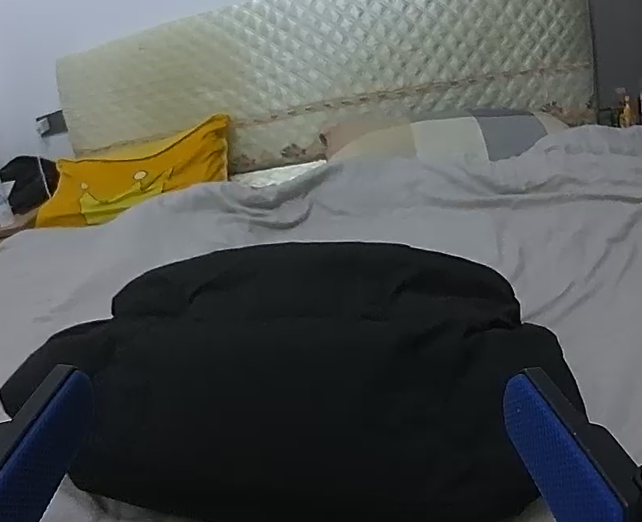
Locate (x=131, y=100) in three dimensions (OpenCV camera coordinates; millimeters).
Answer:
(-602, -506, 1425)

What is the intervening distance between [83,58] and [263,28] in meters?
0.623

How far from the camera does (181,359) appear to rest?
40.1 cm

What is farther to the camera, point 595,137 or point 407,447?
point 595,137

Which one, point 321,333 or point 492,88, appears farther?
point 492,88

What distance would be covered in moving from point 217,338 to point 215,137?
3.466 feet

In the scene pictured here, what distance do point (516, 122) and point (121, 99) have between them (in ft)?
3.874

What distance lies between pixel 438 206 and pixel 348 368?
60.2 centimetres

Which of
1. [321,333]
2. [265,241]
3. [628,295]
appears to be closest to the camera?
[321,333]

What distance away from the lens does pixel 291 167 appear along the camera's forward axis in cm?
142.6

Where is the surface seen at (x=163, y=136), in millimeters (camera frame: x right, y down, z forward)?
(-496, -389, 1461)

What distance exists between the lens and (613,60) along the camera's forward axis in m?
1.247

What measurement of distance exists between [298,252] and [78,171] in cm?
117.0

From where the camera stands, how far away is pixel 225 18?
130.8 centimetres

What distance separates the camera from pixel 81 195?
4.270ft

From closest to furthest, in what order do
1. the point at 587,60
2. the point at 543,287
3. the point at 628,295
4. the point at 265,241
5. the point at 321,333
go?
the point at 321,333
the point at 628,295
the point at 543,287
the point at 265,241
the point at 587,60

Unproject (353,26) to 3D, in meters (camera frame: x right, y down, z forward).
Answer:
(0.099, -0.664, 1.286)

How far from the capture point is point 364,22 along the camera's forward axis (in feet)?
4.187

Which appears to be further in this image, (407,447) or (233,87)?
(233,87)

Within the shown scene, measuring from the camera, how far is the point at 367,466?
0.336 m

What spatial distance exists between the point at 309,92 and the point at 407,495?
1.246m

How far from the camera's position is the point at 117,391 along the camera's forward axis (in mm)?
399

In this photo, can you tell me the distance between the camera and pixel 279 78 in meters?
1.369
